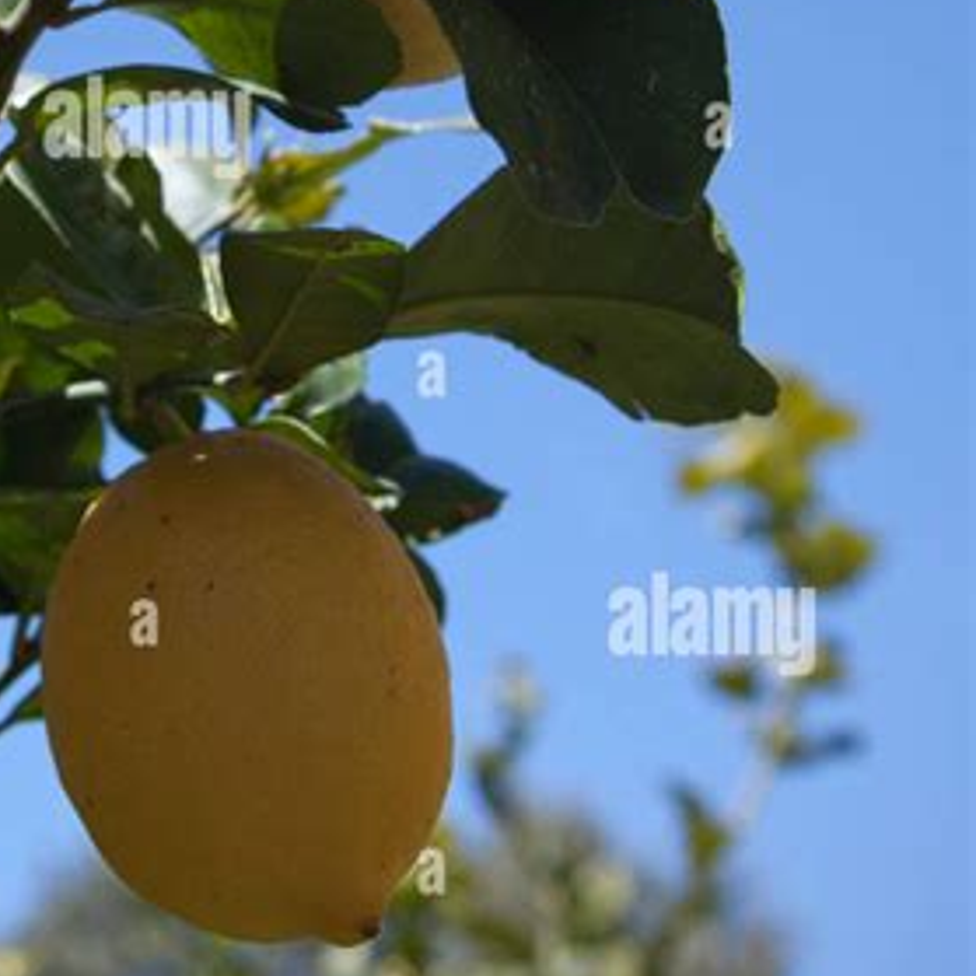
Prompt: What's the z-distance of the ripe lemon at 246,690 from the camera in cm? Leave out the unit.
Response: 61.5

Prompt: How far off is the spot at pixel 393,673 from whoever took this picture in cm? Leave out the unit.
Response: 62.5

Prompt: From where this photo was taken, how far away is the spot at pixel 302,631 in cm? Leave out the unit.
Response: 61.8

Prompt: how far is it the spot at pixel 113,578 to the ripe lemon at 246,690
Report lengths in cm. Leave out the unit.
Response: 3.1

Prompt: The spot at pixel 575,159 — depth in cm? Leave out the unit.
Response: 61.5

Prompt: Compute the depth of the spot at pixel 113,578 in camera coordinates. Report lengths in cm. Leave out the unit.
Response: 63.3

